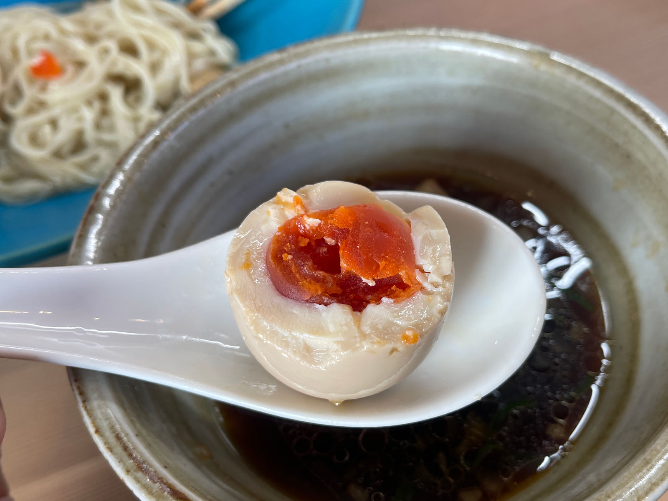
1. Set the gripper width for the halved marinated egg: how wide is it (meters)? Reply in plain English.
About 0.043 metres.
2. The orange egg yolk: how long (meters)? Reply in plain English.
I'd say 0.028 metres.
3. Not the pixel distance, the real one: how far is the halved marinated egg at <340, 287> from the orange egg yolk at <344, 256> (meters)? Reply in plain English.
About 0.007 metres apart.
